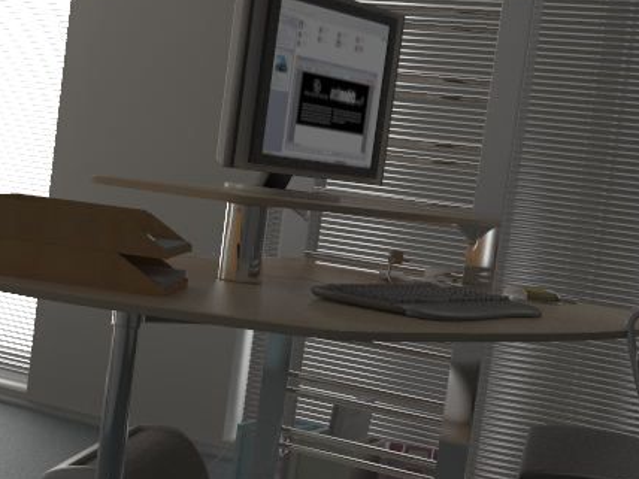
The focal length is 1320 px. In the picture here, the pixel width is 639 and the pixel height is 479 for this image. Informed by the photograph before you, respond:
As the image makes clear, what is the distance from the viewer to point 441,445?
3.06 m

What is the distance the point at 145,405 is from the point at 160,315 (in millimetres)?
2617

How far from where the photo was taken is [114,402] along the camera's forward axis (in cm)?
193

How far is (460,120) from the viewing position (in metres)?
4.02

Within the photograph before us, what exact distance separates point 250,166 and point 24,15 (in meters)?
2.53

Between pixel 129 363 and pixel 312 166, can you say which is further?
pixel 312 166

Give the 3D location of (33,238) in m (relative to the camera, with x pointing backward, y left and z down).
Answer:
(-1.97, 0.43, 0.00)

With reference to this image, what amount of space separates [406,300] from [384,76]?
0.82m

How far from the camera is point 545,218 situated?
12.8 feet

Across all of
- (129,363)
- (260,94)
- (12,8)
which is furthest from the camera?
(12,8)

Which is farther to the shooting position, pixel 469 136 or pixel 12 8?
pixel 12 8

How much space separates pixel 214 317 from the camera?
1.83 metres

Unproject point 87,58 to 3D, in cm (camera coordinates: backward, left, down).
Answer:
(-450, 79, -62)

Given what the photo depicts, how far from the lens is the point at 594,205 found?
3.86m

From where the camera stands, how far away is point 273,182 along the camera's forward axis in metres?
2.80

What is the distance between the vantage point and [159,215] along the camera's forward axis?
14.3ft

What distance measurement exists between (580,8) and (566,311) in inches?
56.8

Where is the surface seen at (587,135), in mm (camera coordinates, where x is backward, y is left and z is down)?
(-3873, -755, -295)

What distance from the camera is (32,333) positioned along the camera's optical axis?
15.8 ft

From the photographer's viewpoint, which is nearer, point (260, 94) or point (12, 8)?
point (260, 94)

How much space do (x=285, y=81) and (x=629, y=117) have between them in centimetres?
151

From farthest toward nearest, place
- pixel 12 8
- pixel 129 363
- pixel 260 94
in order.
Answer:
pixel 12 8, pixel 260 94, pixel 129 363

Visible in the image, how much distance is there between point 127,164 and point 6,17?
31.1 inches
